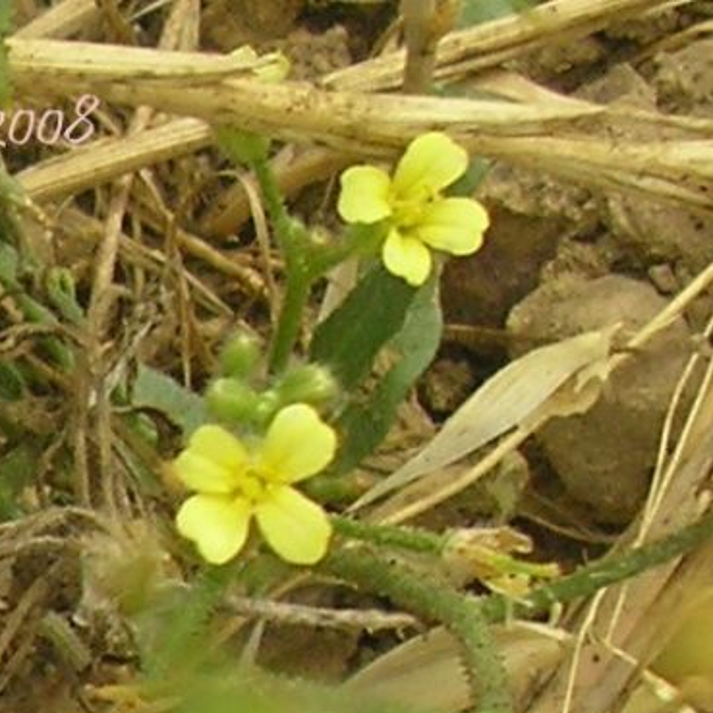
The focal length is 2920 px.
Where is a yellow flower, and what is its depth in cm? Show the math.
Pixel: (257, 487)
Edges: (178, 530), (337, 443)
Apparent size = √((337 - 178)² + (530 - 443)²) = 181 px
Actual size ≈ 1.4 cm
Distance from the camera = focal length × actual size / apparent size = 2920 × 1.4 / 181 = 22.6 cm
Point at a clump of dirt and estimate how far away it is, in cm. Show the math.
Pixel: (625, 399)
Edges: (598, 279), (619, 522)
Apparent size = √((619 - 598)² + (522 - 279)²) = 244 px
Actual size ≈ 2.2 cm
Distance from the camera = focal length × actual size / apparent size = 2920 × 2.2 / 244 = 26.3 cm
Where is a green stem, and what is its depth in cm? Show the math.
Pixel: (292, 265)
Edges: (267, 159), (286, 364)
Apparent size = √((286 - 267)² + (364 - 159)²) = 206 px
Actual size ≈ 1.7 cm
Distance from the camera = focal length × actual size / apparent size = 2920 × 1.7 / 206 = 24.1 cm
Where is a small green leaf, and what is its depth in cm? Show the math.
Pixel: (393, 383)
Edges: (341, 472), (435, 283)
Apparent size = √((435 - 341)² + (472 - 283)²) = 211 px
Actual size ≈ 1.8 cm
Distance from the camera = focal length × actual size / apparent size = 2920 × 1.8 / 211 = 24.9 cm
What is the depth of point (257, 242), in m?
0.277
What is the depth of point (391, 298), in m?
0.244
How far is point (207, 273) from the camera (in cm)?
27.8
